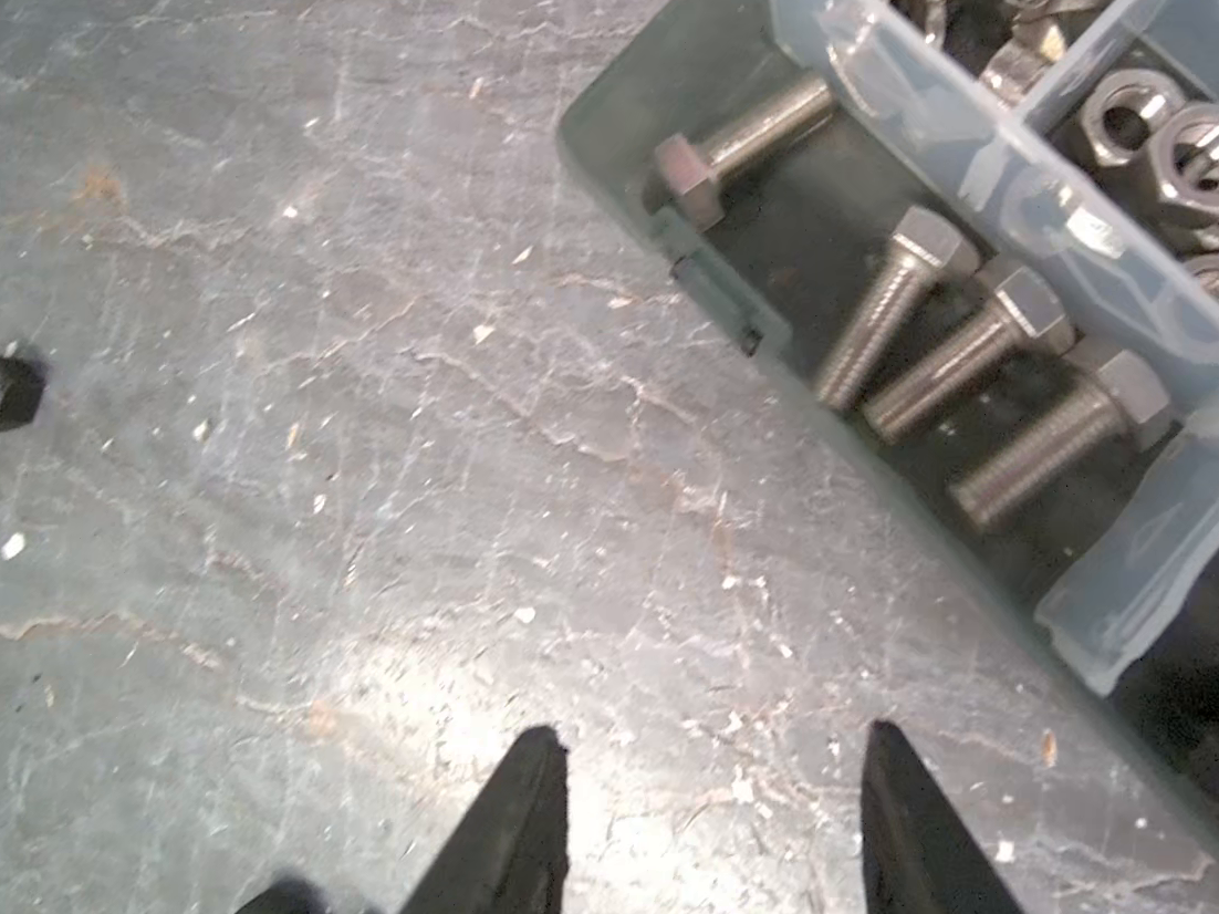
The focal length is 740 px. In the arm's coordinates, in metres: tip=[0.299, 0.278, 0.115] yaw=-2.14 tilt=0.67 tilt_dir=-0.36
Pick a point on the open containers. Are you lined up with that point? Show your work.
Open containers: at (1153, 548)
Where the gripper would land if lowered vertically: (772, 640)
Error right in the image ≈ 0.079 m
Error up in the image ≈ 0.025 m
Image right, in the arm's axes = (cos(yaw), sin(yaw)) = (cos(-2.14), sin(-2.14)) = (-0.539, -0.842)
Image up, in the arm's axes = (-sin(yaw), cos(yaw)) = (0.842, -0.539)
Move = error right · image right + error up · image up = 0.079 · (-0.539, -0.842) + 0.025 · (0.842, -0.539) = (-0.022, -0.080) m
New position = tip + move = (0.299, 0.278) + (-0.022, -0.080) = (0.277, 0.198) m
Length of the move = √((-0.022)² + (-0.080)²) = 0.083 m
Lined up (within 0.02 m)? 0.083 ≥ 0.02, so no
